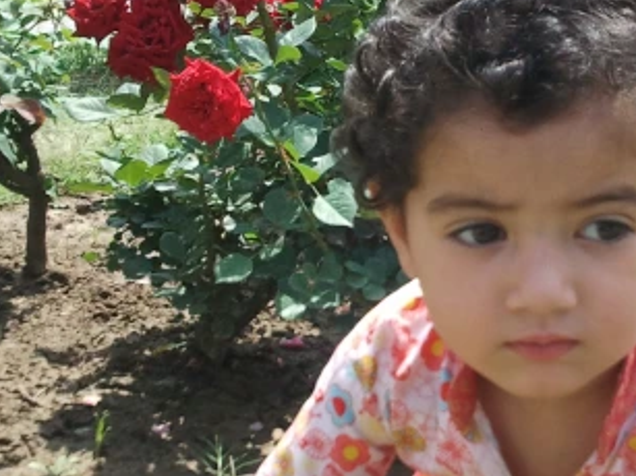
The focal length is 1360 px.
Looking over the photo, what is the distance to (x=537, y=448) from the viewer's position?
58.4 inches

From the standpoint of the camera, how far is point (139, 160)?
8.39ft

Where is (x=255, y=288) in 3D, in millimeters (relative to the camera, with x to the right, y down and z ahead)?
(-122, 101, 2735)

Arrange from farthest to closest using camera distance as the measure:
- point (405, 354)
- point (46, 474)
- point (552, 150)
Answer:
point (46, 474)
point (405, 354)
point (552, 150)

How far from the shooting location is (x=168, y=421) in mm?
2654

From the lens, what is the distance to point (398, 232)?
1468 millimetres

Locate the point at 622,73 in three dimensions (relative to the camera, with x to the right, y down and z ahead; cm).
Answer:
(29, -16, 128)

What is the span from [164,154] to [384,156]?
1360 mm

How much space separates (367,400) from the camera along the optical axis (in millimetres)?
1506

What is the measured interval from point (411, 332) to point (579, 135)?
1.16 ft

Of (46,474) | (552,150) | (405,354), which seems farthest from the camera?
(46,474)

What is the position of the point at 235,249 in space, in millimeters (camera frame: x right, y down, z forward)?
(-160, 23, 2692)

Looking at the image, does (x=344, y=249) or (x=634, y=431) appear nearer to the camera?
(x=634, y=431)

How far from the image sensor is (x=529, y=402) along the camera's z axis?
148 centimetres

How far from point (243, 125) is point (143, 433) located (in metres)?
0.64

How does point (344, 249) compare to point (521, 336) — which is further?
point (344, 249)

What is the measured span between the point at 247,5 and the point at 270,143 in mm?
268

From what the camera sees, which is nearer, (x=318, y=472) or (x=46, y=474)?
(x=318, y=472)

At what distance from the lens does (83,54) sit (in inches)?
230

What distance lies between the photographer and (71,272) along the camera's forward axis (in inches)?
137

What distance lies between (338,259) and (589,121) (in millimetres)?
1270

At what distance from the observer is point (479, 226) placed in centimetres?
131

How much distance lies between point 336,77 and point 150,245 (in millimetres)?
519
